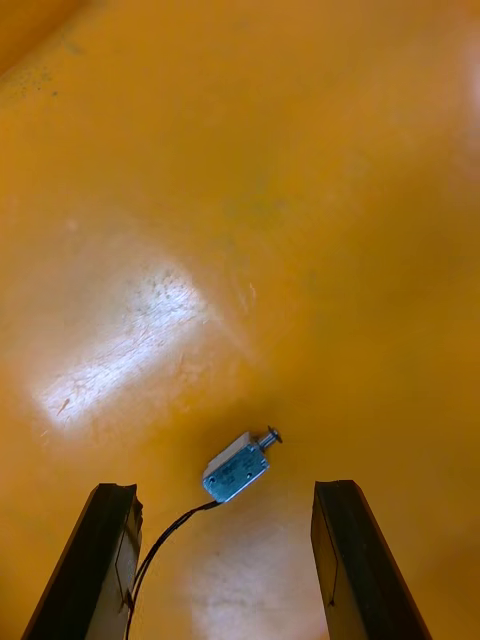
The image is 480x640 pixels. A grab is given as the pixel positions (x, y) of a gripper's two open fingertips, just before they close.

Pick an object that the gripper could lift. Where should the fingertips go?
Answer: [[203, 423], [270, 501]]

